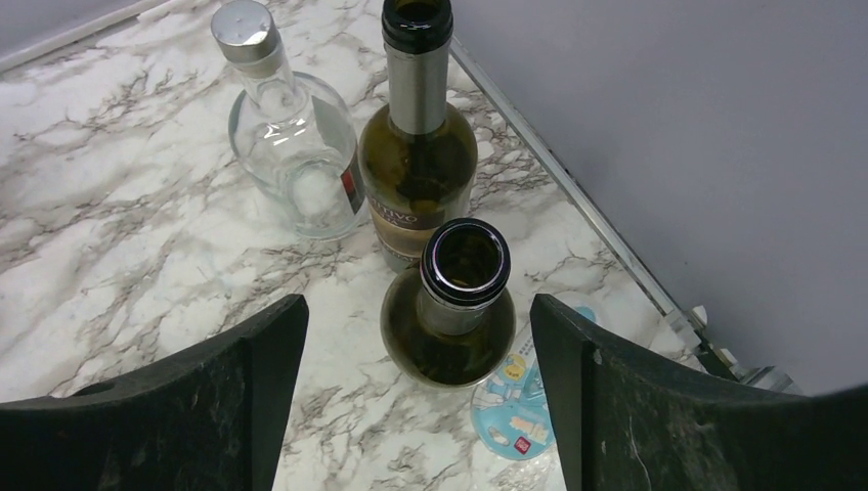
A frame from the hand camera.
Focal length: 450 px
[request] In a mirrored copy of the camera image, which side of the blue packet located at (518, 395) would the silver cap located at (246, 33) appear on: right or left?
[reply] Right
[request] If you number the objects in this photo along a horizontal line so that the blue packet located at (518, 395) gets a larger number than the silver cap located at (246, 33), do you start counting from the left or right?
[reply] Left
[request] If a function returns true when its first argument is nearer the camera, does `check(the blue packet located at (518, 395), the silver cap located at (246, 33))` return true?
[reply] No
